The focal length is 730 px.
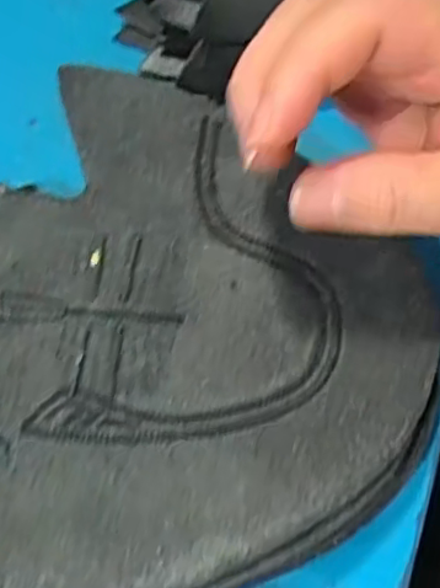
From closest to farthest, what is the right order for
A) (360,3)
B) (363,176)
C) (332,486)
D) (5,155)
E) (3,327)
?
(360,3)
(363,176)
(332,486)
(3,327)
(5,155)

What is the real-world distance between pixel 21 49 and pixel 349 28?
23.1cm

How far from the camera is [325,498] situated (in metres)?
0.232

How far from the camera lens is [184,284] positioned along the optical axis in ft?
0.851

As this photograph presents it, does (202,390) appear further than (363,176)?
Yes

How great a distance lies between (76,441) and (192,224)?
0.087 metres

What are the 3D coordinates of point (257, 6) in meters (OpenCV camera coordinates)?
(0.016, -0.119, 0.302)

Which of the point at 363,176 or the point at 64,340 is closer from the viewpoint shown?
the point at 363,176

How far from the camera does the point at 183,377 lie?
0.247 m

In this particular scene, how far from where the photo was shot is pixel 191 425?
9.49 inches

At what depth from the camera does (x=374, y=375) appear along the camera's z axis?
0.806 ft

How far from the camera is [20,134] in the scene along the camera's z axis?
33.3 centimetres

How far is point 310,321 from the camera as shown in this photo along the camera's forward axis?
0.252m

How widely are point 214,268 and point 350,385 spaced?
62mm

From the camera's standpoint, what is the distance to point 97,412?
0.802ft

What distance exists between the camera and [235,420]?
24.1 centimetres

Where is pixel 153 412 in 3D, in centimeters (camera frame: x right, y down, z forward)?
(-2.2, 3.9, 24.3)

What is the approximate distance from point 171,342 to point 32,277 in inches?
2.26

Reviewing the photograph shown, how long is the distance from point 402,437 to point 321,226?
7.7cm

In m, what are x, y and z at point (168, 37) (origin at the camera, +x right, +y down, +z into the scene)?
(-0.023, -0.117, 0.332)

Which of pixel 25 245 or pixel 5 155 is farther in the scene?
pixel 5 155

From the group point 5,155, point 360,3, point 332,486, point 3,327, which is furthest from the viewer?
point 5,155

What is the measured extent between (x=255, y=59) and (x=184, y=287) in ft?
0.290
